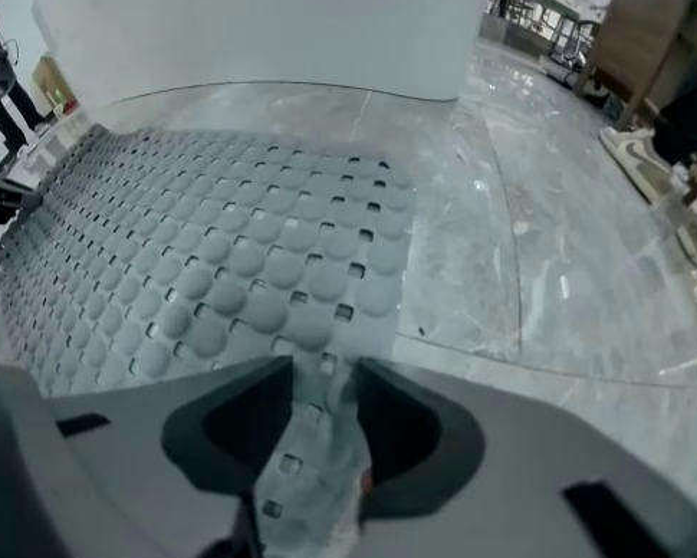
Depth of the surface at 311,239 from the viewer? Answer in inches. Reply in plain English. Along the camera's viewing axis, the surface at 311,239 is 5.5 in out.
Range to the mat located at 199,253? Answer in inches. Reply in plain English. The depth at the mat located at 199,253 is 5.1 in.
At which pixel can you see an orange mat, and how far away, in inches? I can't tell, because I don't see any orange mat.
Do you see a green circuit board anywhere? Nope.
